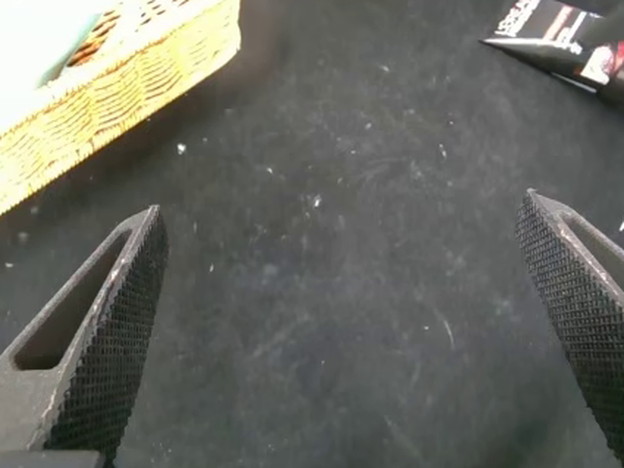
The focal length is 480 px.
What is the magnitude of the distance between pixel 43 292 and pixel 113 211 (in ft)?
0.189

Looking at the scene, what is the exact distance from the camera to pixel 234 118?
306mm

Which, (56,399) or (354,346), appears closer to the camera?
(56,399)

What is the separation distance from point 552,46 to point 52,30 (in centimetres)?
33.5

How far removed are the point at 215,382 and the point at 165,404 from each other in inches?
1.09

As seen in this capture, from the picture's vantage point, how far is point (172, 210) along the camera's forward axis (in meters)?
0.281

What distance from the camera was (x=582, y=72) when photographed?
35.7 centimetres

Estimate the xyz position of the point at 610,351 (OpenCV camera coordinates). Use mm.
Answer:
(54, 21, 86)

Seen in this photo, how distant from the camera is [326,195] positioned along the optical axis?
11.89 inches

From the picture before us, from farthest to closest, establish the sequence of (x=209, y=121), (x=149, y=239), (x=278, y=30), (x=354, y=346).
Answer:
(x=278, y=30)
(x=209, y=121)
(x=354, y=346)
(x=149, y=239)

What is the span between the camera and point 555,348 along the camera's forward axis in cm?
29.9

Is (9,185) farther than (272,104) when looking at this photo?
No

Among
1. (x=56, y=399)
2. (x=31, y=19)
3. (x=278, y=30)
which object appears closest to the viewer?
(x=56, y=399)

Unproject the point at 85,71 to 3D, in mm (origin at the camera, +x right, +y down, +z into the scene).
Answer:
(-109, -78, 224)

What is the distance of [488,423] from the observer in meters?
0.276

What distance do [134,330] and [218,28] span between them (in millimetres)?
238

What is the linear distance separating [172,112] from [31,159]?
89mm

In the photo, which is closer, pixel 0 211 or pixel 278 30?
pixel 0 211

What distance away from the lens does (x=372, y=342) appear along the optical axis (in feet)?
0.914

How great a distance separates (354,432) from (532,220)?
188 mm

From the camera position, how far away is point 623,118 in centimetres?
37.2

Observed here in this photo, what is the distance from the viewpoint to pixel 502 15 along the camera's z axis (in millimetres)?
377

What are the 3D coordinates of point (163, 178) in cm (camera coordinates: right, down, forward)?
(-9.0, -3.4, 28.5)
